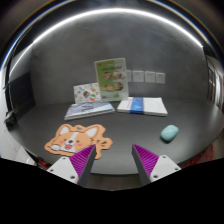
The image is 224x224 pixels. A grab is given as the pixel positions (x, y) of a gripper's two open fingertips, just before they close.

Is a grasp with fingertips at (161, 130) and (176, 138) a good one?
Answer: Yes

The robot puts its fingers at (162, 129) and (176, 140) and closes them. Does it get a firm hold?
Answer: Yes

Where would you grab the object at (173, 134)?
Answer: [[163, 128], [175, 140]]

